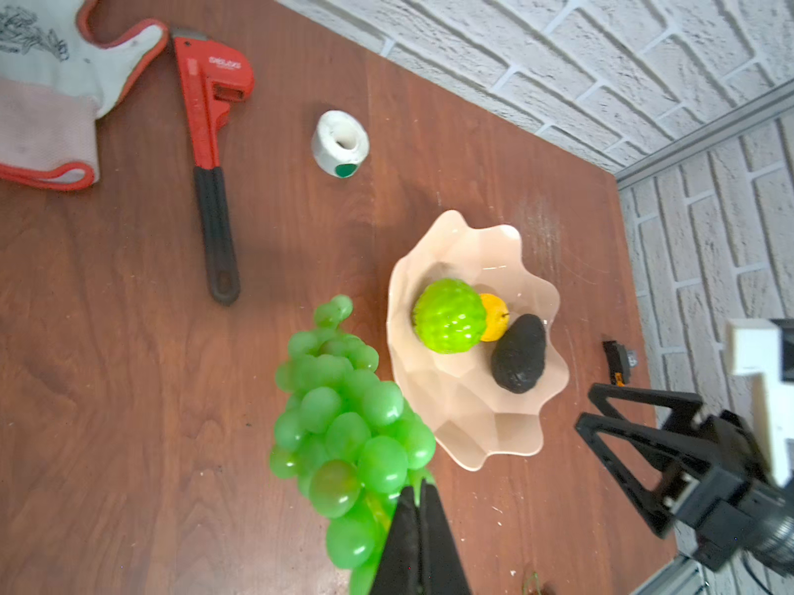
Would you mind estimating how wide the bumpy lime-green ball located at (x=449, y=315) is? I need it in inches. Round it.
3 in.

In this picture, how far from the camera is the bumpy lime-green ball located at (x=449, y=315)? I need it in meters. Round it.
0.32 m.

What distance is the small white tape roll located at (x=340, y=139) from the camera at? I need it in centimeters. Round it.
35 cm.

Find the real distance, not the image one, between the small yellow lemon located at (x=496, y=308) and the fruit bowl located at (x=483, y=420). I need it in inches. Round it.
5 in.

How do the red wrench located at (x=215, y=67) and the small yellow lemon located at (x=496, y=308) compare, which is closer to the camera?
The red wrench.

